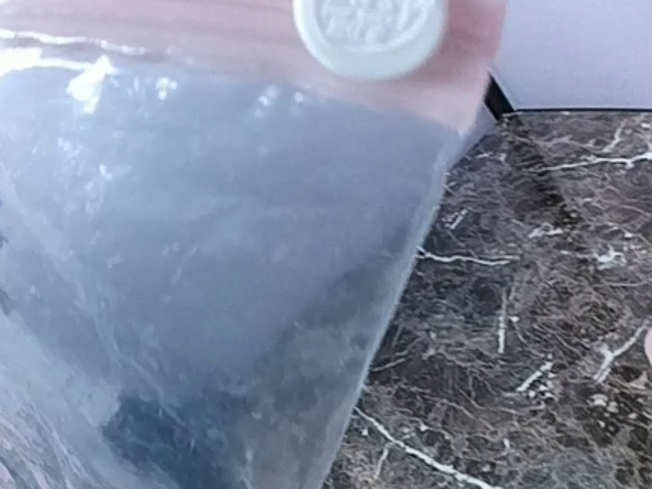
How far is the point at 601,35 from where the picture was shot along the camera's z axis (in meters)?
0.589

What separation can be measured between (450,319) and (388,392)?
10.5 centimetres

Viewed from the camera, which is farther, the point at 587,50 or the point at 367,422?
the point at 587,50

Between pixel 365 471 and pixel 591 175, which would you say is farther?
pixel 591 175

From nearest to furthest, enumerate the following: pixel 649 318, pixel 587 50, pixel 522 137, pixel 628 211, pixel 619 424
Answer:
pixel 619 424, pixel 649 318, pixel 628 211, pixel 587 50, pixel 522 137

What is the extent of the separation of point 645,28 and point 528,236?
30.1 cm

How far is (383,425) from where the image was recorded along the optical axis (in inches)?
19.55

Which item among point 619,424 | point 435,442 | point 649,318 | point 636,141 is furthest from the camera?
point 636,141

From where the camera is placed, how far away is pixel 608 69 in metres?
0.620

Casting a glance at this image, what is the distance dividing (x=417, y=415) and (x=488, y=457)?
0.104 metres

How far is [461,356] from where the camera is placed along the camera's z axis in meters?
0.504

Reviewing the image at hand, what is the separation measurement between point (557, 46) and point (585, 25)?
0.249ft

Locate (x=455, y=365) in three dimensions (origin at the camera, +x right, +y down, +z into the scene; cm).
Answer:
(13.0, 11.7, 49.9)

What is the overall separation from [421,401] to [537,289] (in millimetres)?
162

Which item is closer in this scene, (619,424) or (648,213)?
(619,424)

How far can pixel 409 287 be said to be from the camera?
26.02 inches

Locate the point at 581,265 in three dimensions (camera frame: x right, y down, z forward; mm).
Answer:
(257, 17, 482)

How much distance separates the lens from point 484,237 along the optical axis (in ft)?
2.078

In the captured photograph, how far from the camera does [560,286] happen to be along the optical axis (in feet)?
1.585

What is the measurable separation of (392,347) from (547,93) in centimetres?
49.1

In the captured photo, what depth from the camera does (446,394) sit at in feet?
1.562

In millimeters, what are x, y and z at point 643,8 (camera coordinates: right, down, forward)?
(381, -279, 500)

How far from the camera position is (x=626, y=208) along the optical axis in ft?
1.611
